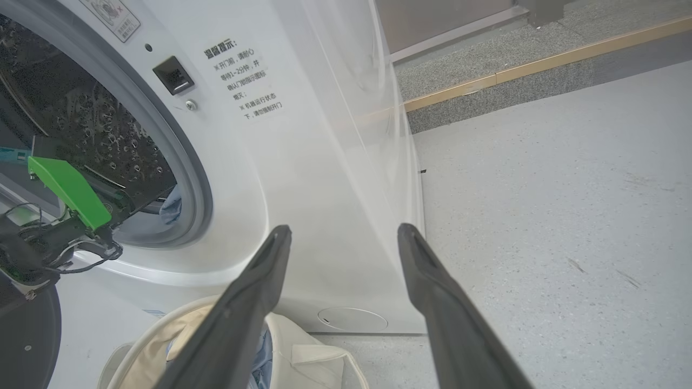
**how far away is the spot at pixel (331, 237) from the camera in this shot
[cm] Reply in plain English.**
In this image, the depth of the spot at pixel (331, 237) is roughly 26.5 cm.

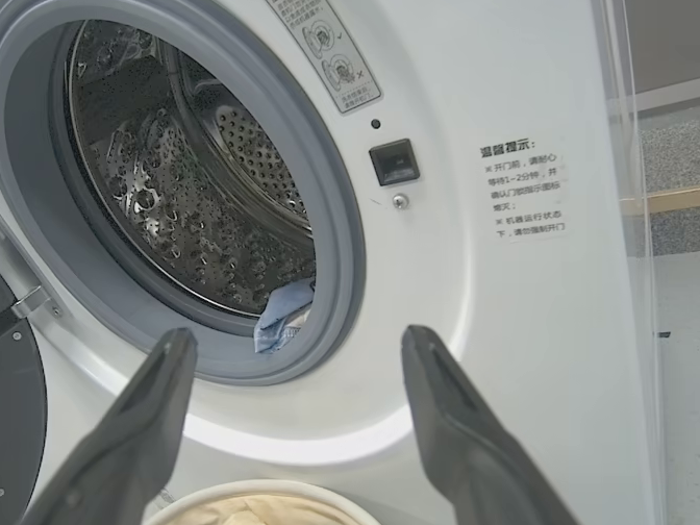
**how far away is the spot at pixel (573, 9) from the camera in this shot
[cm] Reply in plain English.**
In this image, the depth of the spot at pixel (573, 9) is roughly 19.6 cm.

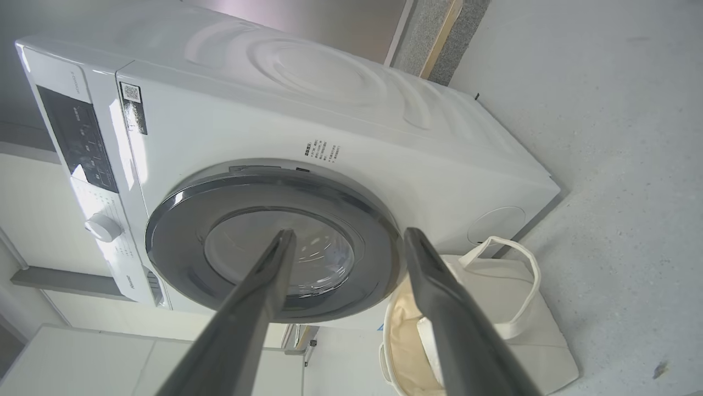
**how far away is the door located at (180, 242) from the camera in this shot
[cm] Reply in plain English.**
In this image, the depth of the door located at (180, 242) is roughly 47.0 cm.

